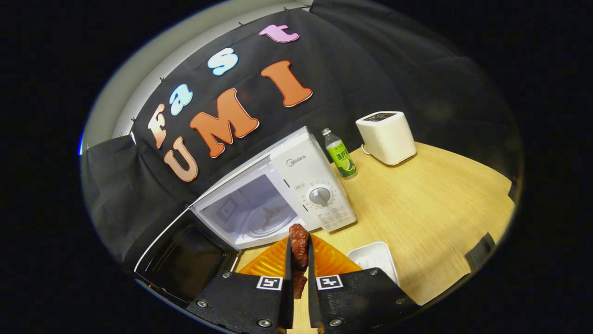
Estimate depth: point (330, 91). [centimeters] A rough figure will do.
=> 66
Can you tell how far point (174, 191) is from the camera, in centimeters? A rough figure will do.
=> 69
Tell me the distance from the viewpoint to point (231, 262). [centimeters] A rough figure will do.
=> 34
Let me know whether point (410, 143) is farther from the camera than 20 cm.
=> Yes
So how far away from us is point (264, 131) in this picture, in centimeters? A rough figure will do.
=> 77
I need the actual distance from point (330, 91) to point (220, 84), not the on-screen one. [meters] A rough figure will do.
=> 0.63
